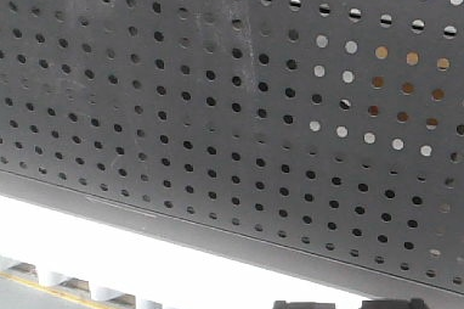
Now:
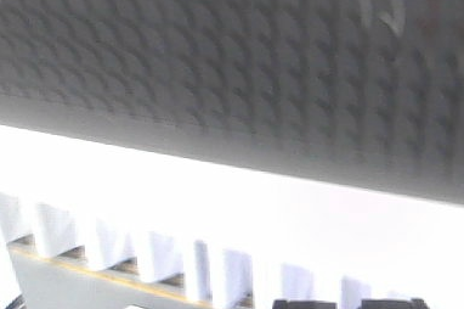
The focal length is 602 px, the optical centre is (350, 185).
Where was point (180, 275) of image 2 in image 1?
[130, 296]
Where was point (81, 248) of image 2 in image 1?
[32, 266]
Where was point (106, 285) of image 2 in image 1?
[56, 301]
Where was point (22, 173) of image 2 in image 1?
[2, 240]
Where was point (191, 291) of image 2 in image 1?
out of view
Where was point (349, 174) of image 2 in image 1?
[300, 265]
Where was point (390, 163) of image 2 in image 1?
[335, 259]
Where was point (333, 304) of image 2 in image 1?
on the gripper
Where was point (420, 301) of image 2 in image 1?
on the gripper
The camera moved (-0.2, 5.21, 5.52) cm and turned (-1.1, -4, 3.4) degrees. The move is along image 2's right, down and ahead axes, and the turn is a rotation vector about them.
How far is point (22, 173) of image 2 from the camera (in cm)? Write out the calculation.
Match in image 1: (2, 240)
Lens distortion: small
With the camera's turn undone = (2, 240) rotated by (1.1, 4, -3.4) degrees = (60, 245)
Disparity in y = 245 − 173 = 72 px
Pixels from centre = 245 − 185 = 60 px
Depth = (focal length × move down − pixels from centre × move ahead) ÷ disparity = (602 × 5.21 − 60 × 5.52) ÷ 72 = (3136.42 − 331.2) ÷ 72 = 2805.22 ÷ 72 = 39.0 cm
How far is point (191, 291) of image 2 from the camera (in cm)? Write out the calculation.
Match in image 1: out of view, so can't triangulate
Depth by eye ≈ 143.3 cm
